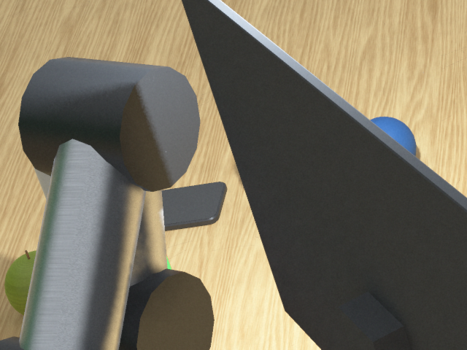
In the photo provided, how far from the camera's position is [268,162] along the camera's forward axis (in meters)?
1.505

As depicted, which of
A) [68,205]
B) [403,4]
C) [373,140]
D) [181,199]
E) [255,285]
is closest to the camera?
[373,140]

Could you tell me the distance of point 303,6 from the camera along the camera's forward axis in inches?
95.56

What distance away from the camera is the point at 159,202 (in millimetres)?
1664

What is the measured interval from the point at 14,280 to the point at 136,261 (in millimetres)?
350

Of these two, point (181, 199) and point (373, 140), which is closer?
point (373, 140)

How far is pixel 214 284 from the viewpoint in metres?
1.968

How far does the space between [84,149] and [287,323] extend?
36.1 centimetres

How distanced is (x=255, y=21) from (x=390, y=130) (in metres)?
0.470

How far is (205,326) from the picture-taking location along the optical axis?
5.586 ft

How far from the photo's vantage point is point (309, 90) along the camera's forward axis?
4.300 feet

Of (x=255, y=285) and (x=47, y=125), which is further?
(x=255, y=285)

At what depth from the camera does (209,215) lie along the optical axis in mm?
2064

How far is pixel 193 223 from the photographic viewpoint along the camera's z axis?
81.28 inches

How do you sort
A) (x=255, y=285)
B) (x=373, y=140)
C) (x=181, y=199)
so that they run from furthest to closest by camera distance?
(x=181, y=199) → (x=255, y=285) → (x=373, y=140)

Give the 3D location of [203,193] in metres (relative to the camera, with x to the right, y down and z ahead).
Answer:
(-0.033, 0.020, 2.105)

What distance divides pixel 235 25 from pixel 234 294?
22.77 inches

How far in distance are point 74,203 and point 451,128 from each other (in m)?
0.622

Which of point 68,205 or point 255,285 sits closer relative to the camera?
point 68,205

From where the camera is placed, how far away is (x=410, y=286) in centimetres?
130.1

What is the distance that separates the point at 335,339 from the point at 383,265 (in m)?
0.236

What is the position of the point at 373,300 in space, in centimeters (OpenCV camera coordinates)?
(10.0, 9.0, 138.8)

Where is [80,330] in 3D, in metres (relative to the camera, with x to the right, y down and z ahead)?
(-0.122, 0.124, 1.550)
